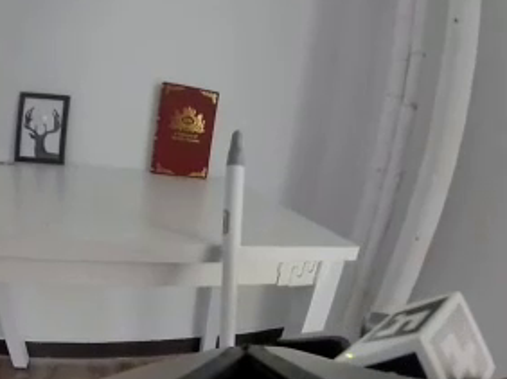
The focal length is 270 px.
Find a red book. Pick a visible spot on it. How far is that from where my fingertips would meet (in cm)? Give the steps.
Where the fingertips would meet: pixel (256, 331), depth ≈ 11.0 cm
Red book: pixel (184, 132), depth ≈ 79.0 cm
Ahead = object depth - fingertip depth = 79.0 - 11.0 = 68.0 cm
Right of the fingertips ≈ -16.8 cm
Down from the fingertips ≈ -27.9 cm
Straight-line distance = √(ahead² + right² + down²) = √(68.0² + (-16.8)² + (-27.9)²) = 75.4 cm
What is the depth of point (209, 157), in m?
0.841
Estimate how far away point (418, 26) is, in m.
0.605
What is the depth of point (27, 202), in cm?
35.7
